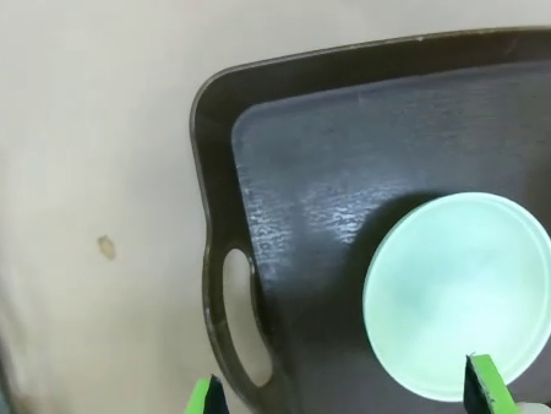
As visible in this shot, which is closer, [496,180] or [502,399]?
[502,399]

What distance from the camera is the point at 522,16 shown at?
0.289m

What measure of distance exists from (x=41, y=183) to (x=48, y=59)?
0.258 feet

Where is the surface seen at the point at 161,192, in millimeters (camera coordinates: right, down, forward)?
(-68, -8, 259)

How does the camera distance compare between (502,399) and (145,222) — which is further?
(145,222)

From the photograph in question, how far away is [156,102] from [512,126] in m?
0.243

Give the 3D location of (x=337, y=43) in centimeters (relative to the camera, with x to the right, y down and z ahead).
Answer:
(3.8, -10.5, 27.0)

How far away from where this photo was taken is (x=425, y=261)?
0.788 feet

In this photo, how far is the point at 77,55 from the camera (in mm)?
251

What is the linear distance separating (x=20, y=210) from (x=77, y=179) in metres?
0.044

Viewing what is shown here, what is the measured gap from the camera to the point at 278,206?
265 mm

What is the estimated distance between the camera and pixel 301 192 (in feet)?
0.875

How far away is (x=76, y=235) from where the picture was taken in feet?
0.831

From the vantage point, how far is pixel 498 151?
0.282 m

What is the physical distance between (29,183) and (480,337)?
290mm

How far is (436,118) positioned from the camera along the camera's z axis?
27.7 cm

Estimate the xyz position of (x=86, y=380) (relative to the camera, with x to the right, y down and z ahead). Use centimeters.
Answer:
(-12.3, 11.0, 25.4)

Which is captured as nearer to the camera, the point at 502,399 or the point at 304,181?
the point at 502,399

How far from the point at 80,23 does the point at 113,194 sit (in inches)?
4.44

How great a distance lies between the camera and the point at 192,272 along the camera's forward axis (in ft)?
0.857

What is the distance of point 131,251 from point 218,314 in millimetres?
64
